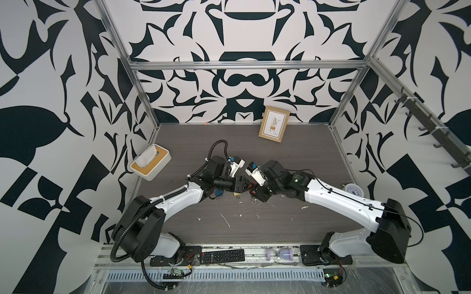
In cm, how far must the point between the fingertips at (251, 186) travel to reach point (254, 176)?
10.0
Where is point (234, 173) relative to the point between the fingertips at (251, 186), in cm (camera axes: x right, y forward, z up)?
-7.1, -4.7, 6.4
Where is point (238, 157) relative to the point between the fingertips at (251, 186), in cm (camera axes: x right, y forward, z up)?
-5.6, 0.0, 12.2
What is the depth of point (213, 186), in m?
0.67
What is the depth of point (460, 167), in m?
0.54
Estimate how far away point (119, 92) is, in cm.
90.2
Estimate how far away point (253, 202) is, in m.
0.90
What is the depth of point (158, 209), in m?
0.45
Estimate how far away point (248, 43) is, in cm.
89.4
